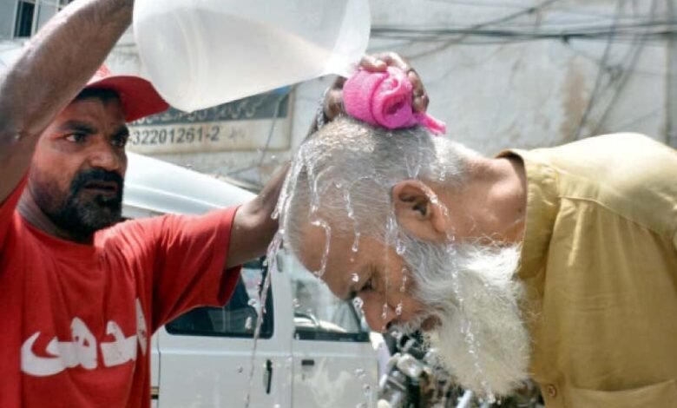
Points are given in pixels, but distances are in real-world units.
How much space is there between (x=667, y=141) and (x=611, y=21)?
1.43 m

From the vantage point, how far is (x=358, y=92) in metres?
2.06

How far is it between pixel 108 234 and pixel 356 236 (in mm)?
967

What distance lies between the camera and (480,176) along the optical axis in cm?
202

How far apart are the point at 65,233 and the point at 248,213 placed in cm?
54

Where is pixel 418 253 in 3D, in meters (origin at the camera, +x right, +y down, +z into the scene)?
(0.17, 0.10, 2.04)

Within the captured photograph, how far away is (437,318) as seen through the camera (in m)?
2.15

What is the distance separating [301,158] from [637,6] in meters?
8.59

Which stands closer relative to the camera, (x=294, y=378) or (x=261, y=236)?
(x=261, y=236)

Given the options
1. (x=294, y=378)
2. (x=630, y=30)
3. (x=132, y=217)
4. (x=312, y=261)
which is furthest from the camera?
(x=630, y=30)

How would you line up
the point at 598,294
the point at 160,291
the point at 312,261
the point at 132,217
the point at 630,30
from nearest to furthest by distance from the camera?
the point at 598,294 < the point at 312,261 < the point at 160,291 < the point at 132,217 < the point at 630,30

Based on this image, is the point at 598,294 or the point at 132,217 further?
the point at 132,217

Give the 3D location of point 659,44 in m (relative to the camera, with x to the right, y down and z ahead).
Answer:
(3.26, -1.62, 9.73)

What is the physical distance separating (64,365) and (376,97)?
3.27ft

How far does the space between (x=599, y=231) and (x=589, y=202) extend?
6cm

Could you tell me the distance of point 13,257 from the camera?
2271 mm

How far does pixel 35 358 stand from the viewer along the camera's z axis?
2227 millimetres

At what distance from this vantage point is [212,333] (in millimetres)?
5078

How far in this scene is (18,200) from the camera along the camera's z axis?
2176 millimetres

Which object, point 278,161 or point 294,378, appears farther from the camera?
point 278,161

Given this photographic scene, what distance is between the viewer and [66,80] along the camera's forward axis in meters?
2.09

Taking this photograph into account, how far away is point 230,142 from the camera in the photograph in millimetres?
12000

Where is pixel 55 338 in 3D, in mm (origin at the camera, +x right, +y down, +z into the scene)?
(-672, 318, 2270)
